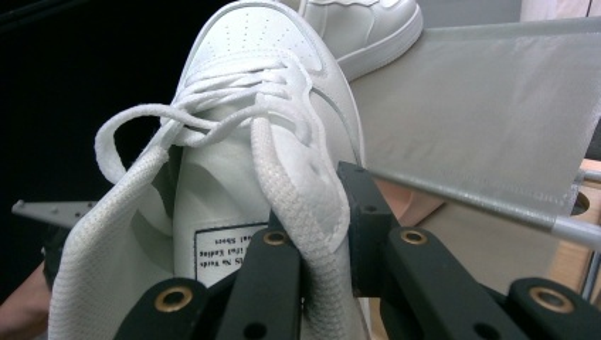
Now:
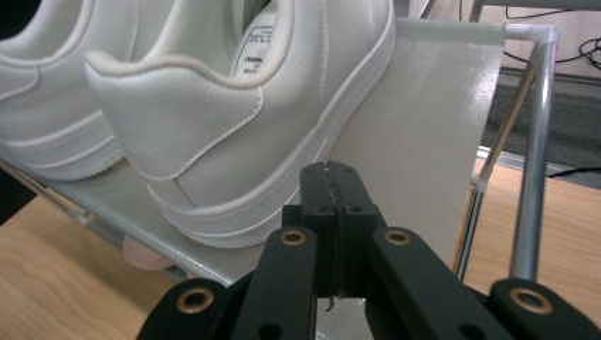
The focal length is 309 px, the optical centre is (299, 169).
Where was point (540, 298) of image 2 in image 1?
on the gripper
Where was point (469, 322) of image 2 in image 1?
on the gripper
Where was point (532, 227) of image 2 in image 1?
out of view
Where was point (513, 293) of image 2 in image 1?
on the gripper
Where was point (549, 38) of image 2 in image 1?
out of view
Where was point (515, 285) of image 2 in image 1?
on the gripper
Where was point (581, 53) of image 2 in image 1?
out of view
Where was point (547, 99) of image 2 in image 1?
out of view
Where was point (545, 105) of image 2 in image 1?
out of view
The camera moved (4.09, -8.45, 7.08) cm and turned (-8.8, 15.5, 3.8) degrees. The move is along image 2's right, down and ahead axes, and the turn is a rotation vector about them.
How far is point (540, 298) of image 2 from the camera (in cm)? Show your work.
Match in image 1: it moves with the camera, so can't triangulate
Estimated depth ~ 5.5 cm
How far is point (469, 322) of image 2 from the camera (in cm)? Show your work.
Match in image 1: it moves with the camera, so can't triangulate
Estimated depth ~ 4.9 cm
